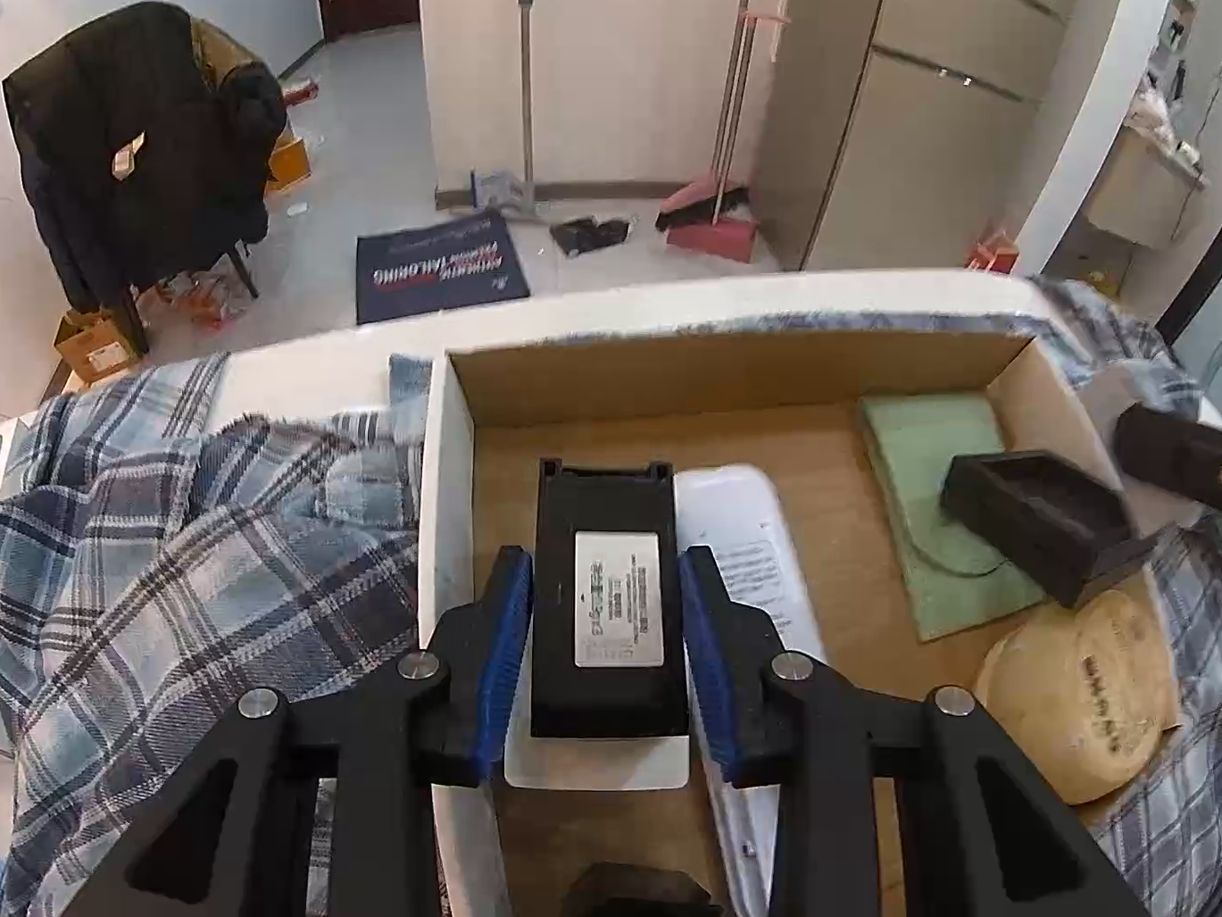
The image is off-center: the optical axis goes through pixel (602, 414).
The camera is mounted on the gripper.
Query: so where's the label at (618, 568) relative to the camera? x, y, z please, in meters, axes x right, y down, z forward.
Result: (0.003, 0.033, 0.118)
